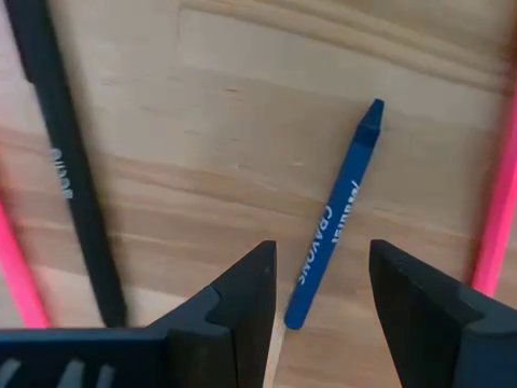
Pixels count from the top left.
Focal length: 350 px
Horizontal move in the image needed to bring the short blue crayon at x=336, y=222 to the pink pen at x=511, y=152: right.
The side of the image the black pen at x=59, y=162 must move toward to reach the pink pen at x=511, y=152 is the right.
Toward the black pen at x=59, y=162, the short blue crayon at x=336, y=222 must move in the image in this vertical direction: up.
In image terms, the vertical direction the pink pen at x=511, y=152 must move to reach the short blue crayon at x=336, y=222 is down.
